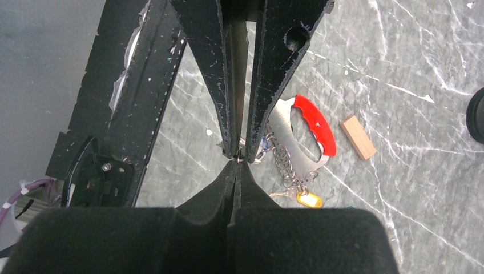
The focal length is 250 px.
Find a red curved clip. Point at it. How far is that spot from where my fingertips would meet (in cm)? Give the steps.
Where the fingertips would meet: at (236, 167), depth ~ 14.9 cm
Red curved clip: at (313, 116), depth ~ 39.5 cm
Ahead = object depth - fingertip depth = 39.5 - 14.9 = 24.6 cm
Right of the fingertips ~ 11.3 cm
Down from the fingertips ~ -4.9 cm
Total distance = sqrt(ahead**2 + right**2 + down**2) = sqrt(24.6**2 + 11.3**2 + (-4.9)**2) = 27.5 cm
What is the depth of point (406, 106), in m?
0.430
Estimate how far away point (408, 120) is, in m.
0.433
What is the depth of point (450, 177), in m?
0.455
